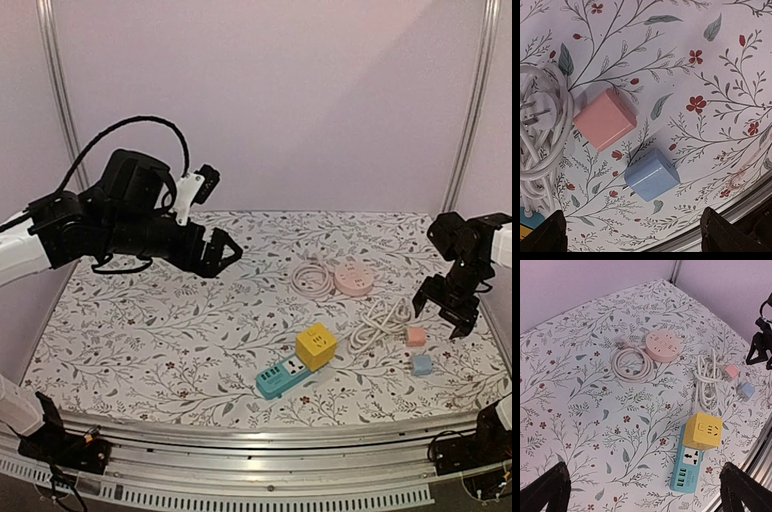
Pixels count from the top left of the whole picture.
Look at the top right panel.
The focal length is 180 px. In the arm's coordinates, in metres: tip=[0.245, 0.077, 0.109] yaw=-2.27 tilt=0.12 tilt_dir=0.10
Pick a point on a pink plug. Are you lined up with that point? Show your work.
Pink plug: at (605, 118)
Where the gripper would land: (640, 144)
Gap right in the image ≈ -0.029 m
Gap up in the image ≈ 0.036 m
Image right, in the arm's axes = (cos(yaw), sin(yaw)) = (cos(-2.27), sin(-2.27)) = (-0.644, -0.765)
Image up, in the arm's axes = (-sin(yaw), cos(yaw)) = (0.765, -0.644)
Move = gap right · image right + gap up · image up = -0.029 · (-0.644, -0.765) + 0.036 · (0.765, -0.644) = (0.046, -0.001) m
Target = tip + move = (0.245, 0.077) + (0.046, -0.001) = (0.291, 0.076) m
Length of the move = √(0.046² + (-0.001)²) = 0.046 m
Lined up (within 0.02 m)? 0.046 ≥ 0.02, so no
